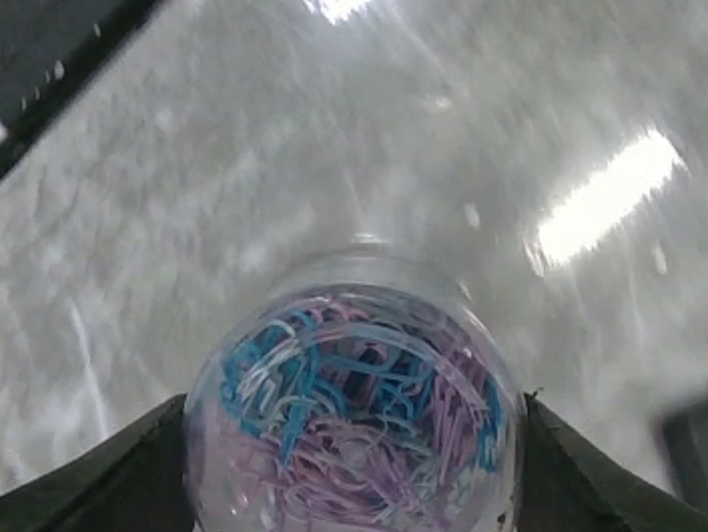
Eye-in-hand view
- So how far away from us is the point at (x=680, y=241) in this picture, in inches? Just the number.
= 7.1
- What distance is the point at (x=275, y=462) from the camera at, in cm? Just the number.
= 13.3
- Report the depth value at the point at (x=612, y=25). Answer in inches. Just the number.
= 6.9
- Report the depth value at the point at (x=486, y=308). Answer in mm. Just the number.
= 185
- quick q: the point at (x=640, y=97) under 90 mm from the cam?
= No.
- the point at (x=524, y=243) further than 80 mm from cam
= Yes.
